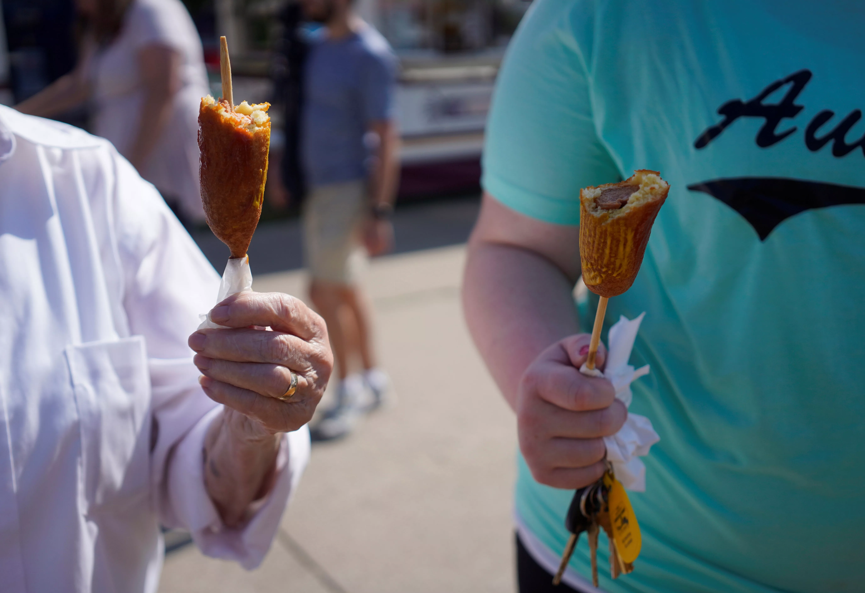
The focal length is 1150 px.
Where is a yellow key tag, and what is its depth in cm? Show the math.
Position in the image: (623, 521)
Edge pixels: (608, 472), (632, 561)
Size in the image = √((632 - 608)² + (561 - 472)²) = 92 px
Real size ≈ 5.9 cm
Depth = focal length · real size / size in the image = 1150 · 5.9 / 92 = 73.8 cm
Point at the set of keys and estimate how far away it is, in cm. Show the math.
Position in the image: (606, 518)
Edge pixels: (597, 585), (607, 468)
Size in the image = √((607 - 597)² + (585 - 468)²) = 117 px
Real size ≈ 7.7 cm
Depth = focal length · real size / size in the image = 1150 · 7.7 / 117 = 75.7 cm
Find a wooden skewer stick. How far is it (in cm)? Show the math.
Position in the image: (596, 332)
Edge pixels: (589, 369), (604, 297)
Size in the image = √((604 - 589)² + (369 - 297)²) = 74 px
Real size ≈ 4.4 cm
Depth = focal length · real size / size in the image = 1150 · 4.4 / 74 = 68.4 cm
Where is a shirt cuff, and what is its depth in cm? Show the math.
Position in the image: (206, 512)
Edge pixels: (176, 515), (301, 473)
Size in the image = √((301 - 176)² + (515 - 473)²) = 132 px
Real size ≈ 9.5 cm
Depth = focal length · real size / size in the image = 1150 · 9.5 / 132 = 82.8 cm
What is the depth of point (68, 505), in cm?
74.9
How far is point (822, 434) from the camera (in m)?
0.756
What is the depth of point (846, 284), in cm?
74.0
